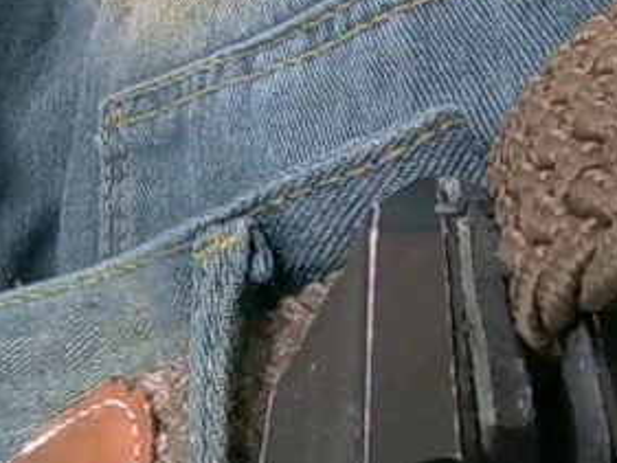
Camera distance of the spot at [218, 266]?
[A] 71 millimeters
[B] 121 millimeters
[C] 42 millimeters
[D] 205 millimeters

B

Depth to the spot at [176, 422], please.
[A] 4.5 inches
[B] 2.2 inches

A

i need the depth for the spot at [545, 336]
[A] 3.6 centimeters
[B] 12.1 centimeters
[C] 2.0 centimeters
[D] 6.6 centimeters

D

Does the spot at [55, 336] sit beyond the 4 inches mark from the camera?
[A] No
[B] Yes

B

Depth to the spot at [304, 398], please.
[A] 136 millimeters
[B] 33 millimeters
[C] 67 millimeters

C

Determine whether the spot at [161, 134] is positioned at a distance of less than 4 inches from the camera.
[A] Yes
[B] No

B

